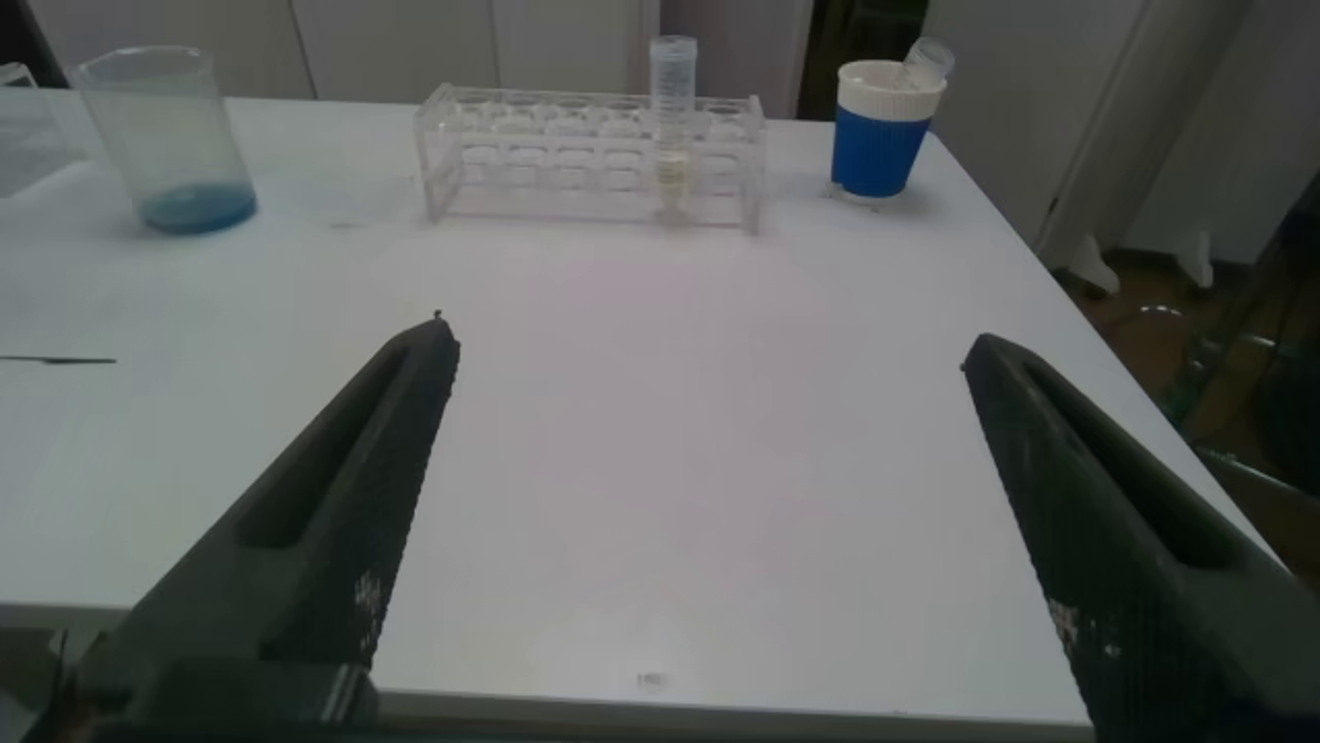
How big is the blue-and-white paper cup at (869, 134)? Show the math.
True size ≈ 10.2 cm
Opposite edges: (846, 193), (899, 63)
Apparent size = √((899 − 846)² + (193 − 63)²) = 140 px
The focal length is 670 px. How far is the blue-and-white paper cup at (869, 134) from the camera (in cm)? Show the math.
Depth = focal length × true size ÷ apparent size = 670 × 10.2 ÷ 140 = 48.8 cm
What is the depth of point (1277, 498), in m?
1.093
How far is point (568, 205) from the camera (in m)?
0.497
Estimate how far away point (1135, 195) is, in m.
1.708
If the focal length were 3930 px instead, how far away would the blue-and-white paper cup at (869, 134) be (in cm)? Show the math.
Depth = focal length × true size ÷ apparent size = 3930 × 10.2 ÷ 140 = 286.3 cm
